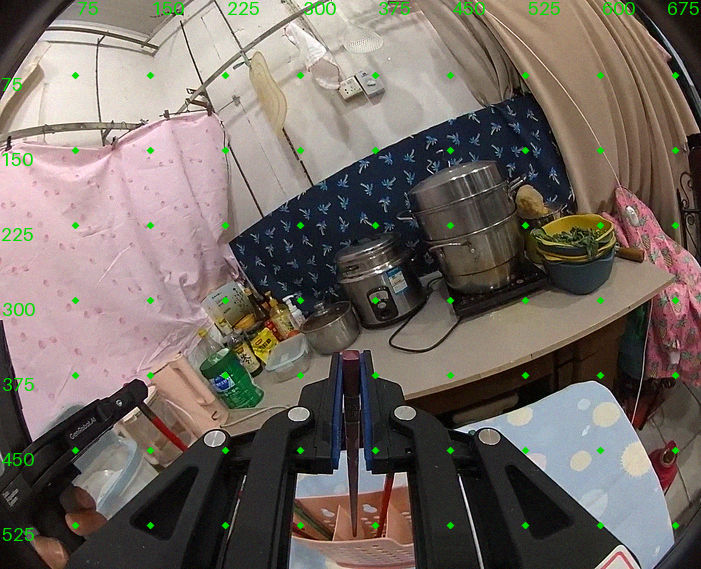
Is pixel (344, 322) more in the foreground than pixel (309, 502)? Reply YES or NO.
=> NO
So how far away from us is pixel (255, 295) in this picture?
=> ~117 cm
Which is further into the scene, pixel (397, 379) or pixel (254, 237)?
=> pixel (254, 237)
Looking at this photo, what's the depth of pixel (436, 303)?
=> ~85 cm
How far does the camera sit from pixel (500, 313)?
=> ~62 cm
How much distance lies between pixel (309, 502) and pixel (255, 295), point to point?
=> ~102 cm
